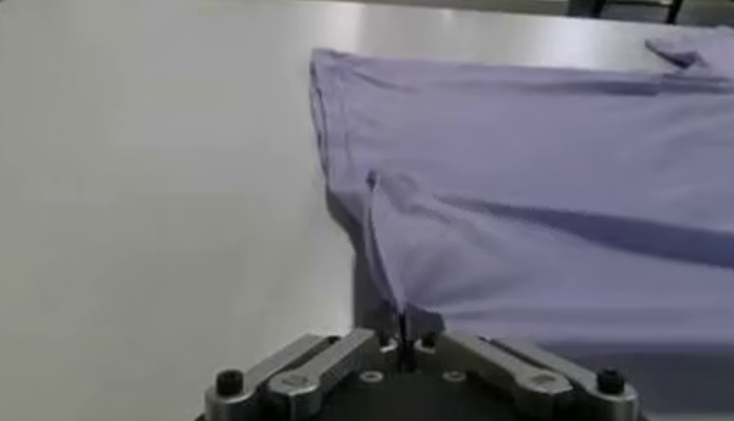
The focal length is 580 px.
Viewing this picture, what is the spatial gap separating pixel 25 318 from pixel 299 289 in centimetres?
11.3

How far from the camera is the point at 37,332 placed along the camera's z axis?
0.757 feet

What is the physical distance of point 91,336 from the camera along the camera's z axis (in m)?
0.232

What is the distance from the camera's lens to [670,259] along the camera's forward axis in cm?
29.4

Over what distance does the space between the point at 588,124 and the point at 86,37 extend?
400 millimetres

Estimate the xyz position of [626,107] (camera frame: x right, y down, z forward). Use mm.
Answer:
(199, -79, 438)

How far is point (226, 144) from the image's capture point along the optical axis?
354 millimetres

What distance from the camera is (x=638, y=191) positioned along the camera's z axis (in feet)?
1.120

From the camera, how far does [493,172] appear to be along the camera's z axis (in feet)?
1.151

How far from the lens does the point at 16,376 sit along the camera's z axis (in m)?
0.215

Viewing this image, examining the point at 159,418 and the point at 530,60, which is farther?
the point at 530,60

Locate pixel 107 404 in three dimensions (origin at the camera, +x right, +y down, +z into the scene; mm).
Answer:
(-93, 70, 210)

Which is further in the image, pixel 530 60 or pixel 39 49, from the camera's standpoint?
pixel 530 60

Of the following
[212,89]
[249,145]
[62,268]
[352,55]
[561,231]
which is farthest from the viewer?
[352,55]

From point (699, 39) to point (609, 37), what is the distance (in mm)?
102

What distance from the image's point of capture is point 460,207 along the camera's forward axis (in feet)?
1.024

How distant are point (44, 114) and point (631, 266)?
13.98 inches

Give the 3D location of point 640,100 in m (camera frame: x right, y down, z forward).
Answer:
(0.216, -0.087, 0.449)

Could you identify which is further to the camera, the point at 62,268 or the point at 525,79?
the point at 525,79

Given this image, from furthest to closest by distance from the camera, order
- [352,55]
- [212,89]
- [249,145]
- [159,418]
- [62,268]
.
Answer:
1. [352,55]
2. [212,89]
3. [249,145]
4. [62,268]
5. [159,418]

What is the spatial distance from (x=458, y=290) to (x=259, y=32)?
0.332 metres

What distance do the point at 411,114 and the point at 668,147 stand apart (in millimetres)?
177

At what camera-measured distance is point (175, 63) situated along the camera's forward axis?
1.434 ft
